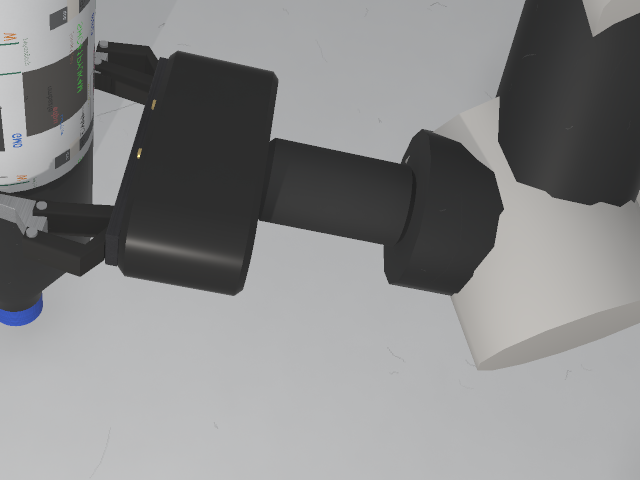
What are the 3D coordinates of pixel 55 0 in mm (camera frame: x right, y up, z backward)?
(-98, 89, -302)

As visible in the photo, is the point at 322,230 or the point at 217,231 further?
the point at 322,230

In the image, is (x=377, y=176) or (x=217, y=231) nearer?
(x=217, y=231)

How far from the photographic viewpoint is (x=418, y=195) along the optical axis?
0.391m

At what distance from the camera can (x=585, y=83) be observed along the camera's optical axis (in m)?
0.354

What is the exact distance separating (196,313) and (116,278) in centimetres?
5.8

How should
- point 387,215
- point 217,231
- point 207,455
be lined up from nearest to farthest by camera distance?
point 217,231, point 387,215, point 207,455

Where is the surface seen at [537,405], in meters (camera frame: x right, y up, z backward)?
(0.141, -0.107, -0.528)

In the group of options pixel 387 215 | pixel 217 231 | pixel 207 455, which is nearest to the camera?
pixel 217 231

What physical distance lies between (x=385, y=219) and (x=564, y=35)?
0.116m

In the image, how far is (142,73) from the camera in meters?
0.420

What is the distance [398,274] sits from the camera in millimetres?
401

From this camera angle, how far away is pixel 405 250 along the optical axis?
0.396 m

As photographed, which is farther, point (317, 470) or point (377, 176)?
point (317, 470)

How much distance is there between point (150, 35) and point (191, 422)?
0.944ft

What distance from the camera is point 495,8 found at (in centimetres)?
63.9

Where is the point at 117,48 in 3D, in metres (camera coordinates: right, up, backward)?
(-0.107, 0.101, -0.429)

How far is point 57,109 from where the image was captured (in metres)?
0.343

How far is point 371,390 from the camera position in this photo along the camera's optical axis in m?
0.523

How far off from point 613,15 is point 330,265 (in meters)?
0.268

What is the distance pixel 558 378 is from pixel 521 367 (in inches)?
0.99

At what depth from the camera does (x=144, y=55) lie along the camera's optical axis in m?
0.432

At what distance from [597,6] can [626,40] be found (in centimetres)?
2.3
